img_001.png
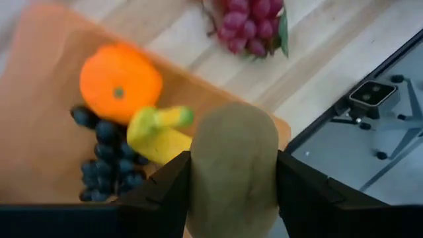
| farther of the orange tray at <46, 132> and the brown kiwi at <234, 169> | the orange tray |
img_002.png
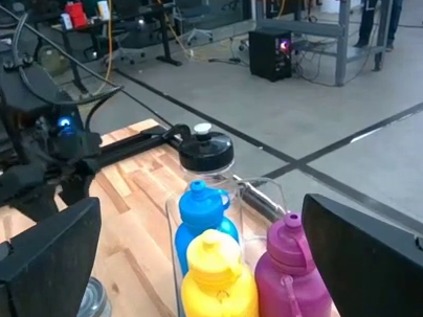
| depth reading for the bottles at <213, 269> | 28.7 cm |
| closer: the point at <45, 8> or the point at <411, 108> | the point at <411, 108> |
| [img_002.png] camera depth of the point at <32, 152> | 41.6 cm |
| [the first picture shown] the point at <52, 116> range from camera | 22.3 cm |
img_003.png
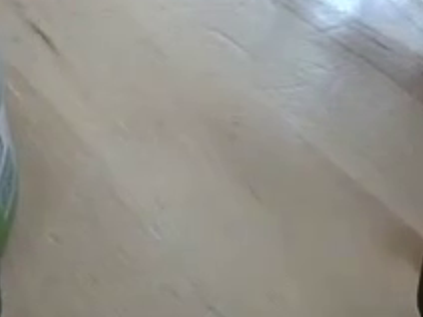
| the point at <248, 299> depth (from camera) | 13.6 cm |
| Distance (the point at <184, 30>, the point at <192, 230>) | 7.1 cm |
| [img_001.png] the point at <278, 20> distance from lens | 21.5 cm |
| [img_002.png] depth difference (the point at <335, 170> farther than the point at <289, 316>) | 197.1 cm |
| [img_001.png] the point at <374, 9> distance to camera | 29.2 cm |
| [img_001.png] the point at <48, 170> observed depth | 24.0 cm |
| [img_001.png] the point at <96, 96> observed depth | 18.0 cm |
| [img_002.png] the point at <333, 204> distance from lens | 9.9 cm |
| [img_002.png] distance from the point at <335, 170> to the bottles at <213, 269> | 214.5 cm |
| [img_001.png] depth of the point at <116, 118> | 19.4 cm |
